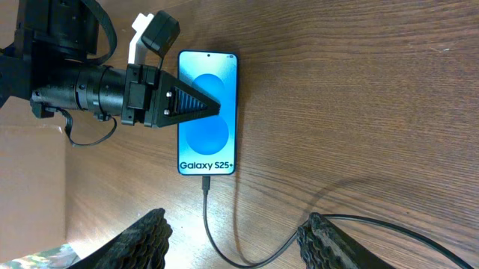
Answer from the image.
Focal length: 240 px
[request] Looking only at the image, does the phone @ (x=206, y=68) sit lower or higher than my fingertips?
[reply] Higher.
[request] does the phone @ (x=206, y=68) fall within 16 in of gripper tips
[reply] Yes.
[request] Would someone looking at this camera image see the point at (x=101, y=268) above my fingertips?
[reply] No.
